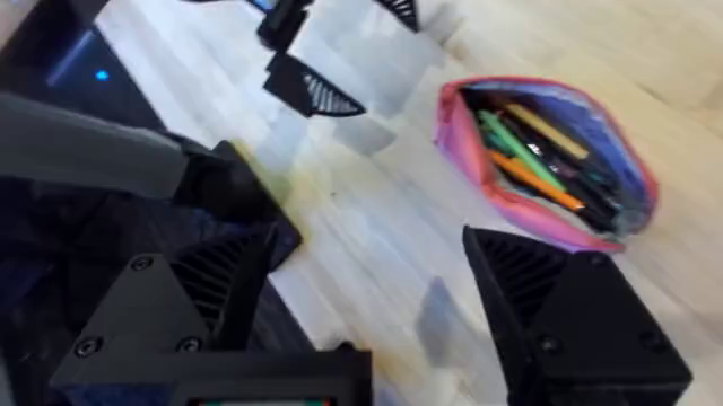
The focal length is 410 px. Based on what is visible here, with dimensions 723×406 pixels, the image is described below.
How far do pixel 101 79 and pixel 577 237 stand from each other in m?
1.71

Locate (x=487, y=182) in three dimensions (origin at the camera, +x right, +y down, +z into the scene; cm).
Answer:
(11.0, -1.4, 37.8)

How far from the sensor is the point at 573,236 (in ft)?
1.10

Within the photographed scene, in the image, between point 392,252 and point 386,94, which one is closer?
point 392,252

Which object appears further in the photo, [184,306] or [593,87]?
[593,87]

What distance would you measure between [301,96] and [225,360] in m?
0.32

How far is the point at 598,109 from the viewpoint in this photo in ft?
1.06

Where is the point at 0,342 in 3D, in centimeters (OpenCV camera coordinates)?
(-156.5, 62.1, 176.6)

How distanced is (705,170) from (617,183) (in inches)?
3.35

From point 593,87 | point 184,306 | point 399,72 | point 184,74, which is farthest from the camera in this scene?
point 184,74

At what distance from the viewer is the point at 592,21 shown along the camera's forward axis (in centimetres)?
43.7

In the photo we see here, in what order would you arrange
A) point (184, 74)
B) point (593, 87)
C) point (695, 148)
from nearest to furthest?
1. point (695, 148)
2. point (593, 87)
3. point (184, 74)

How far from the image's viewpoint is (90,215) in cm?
177.7

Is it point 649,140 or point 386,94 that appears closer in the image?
point 649,140

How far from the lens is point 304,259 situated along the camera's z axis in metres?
0.52

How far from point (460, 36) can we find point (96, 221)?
1.82 meters

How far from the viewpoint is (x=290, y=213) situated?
21.14 inches

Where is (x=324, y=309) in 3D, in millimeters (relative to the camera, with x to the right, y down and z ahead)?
(-50, 135, 495)

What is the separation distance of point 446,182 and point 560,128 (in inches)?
5.05

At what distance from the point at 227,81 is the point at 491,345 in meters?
0.51

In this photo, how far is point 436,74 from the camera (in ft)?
1.62

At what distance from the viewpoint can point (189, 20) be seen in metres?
0.68

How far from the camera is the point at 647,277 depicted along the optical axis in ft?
1.23
